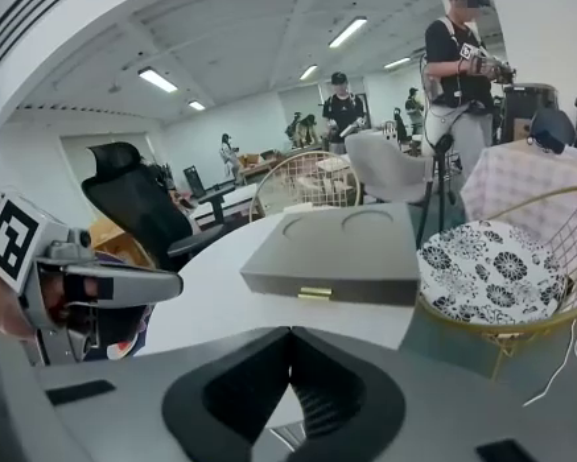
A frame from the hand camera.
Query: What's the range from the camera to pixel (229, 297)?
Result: Close to 12.6 inches.
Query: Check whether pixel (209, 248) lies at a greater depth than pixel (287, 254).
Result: yes
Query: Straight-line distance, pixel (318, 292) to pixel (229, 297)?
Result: Best guess: 6.4 inches.
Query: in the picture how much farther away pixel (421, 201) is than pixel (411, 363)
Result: Close to 33.0 inches.
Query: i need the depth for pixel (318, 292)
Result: 9.5 inches from the camera.
